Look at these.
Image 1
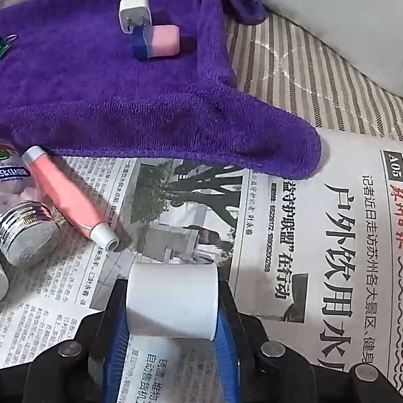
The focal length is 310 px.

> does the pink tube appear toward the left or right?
left
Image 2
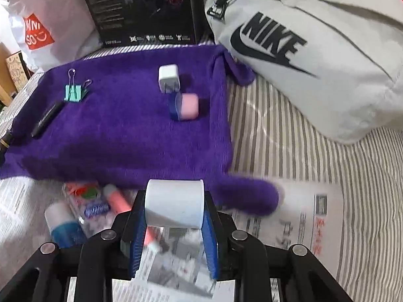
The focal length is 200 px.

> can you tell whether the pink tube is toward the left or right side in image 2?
left
